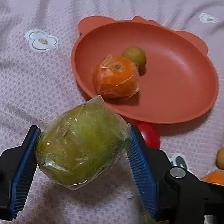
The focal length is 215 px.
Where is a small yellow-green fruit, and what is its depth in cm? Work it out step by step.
Position in the image: (134, 56)
Endpoints: (128, 47), (145, 66)
Apparent size = sqrt((145 - 128)**2 + (66 - 47)**2) = 25 px
Actual size ~ 2.7 cm
Depth = focal length * actual size / apparent size = 215 * 2.7 / 25 = 23.2 cm
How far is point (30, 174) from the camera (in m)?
0.092
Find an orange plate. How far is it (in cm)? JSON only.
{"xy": [180, 74], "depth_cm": 22.7}
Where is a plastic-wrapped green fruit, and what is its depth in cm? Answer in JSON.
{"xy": [83, 145], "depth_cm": 9.3}
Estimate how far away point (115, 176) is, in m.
0.156
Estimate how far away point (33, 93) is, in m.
0.192
